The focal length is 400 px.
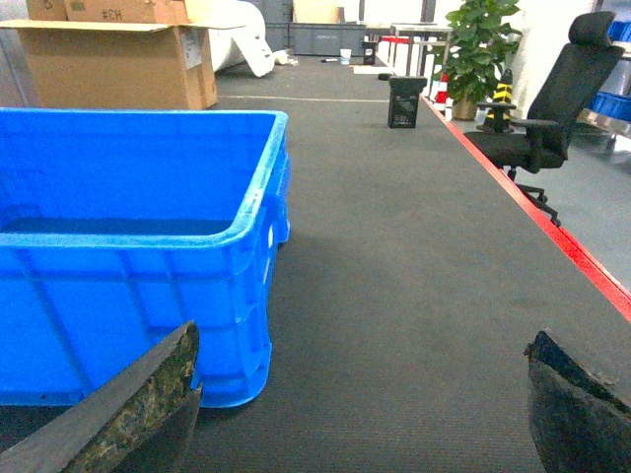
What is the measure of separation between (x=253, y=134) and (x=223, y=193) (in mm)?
99

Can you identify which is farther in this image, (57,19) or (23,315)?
(57,19)

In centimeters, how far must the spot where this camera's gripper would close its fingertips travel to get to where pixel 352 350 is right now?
30.0

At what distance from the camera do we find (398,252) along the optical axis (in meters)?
0.551

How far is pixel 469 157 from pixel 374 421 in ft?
2.528

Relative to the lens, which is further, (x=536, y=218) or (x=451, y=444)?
(x=536, y=218)

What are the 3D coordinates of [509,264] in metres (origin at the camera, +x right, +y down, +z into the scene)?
(0.252, 0.027, 0.528)

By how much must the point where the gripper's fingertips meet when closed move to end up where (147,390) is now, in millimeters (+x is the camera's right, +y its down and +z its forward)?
(-42, 5, -27)

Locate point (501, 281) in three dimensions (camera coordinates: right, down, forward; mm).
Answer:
(225, 46, 494)

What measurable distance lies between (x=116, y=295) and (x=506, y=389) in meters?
0.327

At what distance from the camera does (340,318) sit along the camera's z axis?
1.403 ft

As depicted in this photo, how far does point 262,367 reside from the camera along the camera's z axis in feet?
1.136

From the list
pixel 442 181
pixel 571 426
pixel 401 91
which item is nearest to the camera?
pixel 571 426

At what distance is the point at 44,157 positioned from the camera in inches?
21.16

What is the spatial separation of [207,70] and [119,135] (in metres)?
0.894

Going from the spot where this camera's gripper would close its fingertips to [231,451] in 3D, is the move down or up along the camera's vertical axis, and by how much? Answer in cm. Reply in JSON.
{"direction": "down", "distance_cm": 13.7}

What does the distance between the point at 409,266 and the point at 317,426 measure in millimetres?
262

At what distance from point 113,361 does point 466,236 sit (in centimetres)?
49.4

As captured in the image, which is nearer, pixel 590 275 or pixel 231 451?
pixel 231 451

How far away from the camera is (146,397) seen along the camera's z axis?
0.074m

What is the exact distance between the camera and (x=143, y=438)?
0.244 feet

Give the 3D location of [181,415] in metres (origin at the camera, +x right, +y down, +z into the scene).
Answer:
(-0.032, 0.039, 0.090)

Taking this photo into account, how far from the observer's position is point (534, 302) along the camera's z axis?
45.8 centimetres

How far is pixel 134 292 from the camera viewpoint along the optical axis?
258 millimetres

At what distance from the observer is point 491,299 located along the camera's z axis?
18.13 inches

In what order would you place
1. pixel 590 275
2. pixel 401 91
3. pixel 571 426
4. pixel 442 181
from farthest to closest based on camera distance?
pixel 401 91, pixel 442 181, pixel 590 275, pixel 571 426

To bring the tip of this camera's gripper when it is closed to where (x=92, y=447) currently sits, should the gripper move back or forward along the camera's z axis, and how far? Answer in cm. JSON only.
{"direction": "back", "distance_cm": 3.9}
